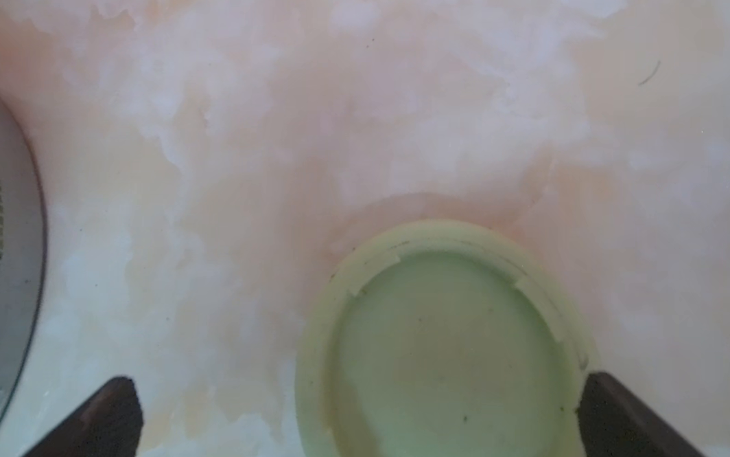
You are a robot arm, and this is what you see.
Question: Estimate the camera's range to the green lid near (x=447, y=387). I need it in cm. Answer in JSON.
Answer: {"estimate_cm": 13.9}

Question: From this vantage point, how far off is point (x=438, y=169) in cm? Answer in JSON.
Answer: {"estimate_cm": 14.9}

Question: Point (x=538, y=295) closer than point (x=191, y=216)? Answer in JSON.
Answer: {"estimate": true}

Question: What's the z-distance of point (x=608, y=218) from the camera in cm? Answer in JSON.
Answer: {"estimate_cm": 13.9}

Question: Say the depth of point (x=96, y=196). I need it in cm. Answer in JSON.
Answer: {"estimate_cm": 16.6}

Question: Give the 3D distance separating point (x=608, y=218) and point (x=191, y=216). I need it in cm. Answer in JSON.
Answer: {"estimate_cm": 13.3}

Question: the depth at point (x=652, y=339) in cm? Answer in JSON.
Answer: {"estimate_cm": 13.4}

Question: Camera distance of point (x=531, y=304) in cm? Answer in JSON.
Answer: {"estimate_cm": 13.3}

